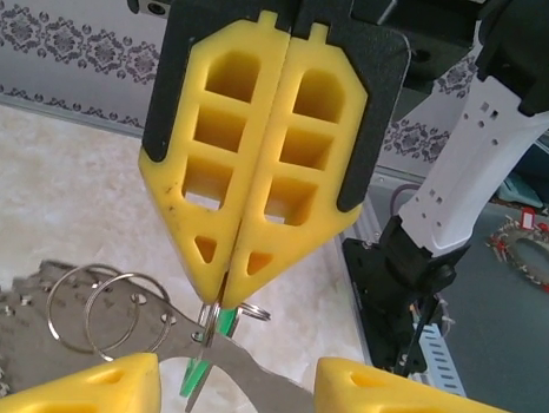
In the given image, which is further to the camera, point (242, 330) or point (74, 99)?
point (74, 99)

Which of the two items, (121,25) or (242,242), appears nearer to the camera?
(242,242)

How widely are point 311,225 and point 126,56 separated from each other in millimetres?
664

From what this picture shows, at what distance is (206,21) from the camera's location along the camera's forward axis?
0.317 ft

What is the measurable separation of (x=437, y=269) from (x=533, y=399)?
9.36 inches

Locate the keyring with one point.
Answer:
(87, 316)

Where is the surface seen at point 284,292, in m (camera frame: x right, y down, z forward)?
(0.012, 0.105, 0.575)

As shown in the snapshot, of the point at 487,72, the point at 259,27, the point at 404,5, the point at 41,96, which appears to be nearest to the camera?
the point at 259,27

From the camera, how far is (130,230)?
1.801 feet

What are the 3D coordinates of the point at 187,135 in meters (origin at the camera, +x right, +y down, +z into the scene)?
(-0.019, -0.015, 0.099)

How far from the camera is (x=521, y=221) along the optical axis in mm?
924

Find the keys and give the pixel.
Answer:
[193, 375]

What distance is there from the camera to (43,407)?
2.70 inches

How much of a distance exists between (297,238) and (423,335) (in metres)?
0.565

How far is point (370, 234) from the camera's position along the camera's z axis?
72.5 cm

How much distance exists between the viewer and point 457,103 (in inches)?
31.45

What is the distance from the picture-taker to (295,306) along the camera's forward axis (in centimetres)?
56.6

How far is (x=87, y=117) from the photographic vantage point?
2.329ft

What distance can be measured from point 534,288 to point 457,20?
0.777 m
